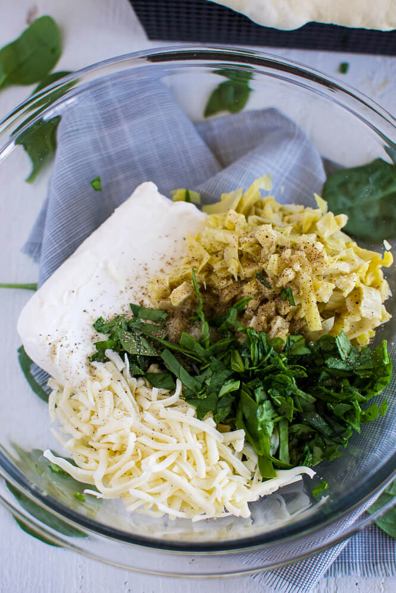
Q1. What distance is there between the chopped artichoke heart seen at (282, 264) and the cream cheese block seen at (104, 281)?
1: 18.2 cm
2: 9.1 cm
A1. 2: 9.1 cm

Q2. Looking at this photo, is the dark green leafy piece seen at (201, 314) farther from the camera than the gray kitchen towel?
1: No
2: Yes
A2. 1: No

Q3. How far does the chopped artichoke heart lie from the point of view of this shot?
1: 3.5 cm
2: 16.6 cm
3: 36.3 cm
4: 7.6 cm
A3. 3: 36.3 cm

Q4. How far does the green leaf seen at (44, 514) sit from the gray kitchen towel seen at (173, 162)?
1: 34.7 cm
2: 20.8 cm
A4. 2: 20.8 cm

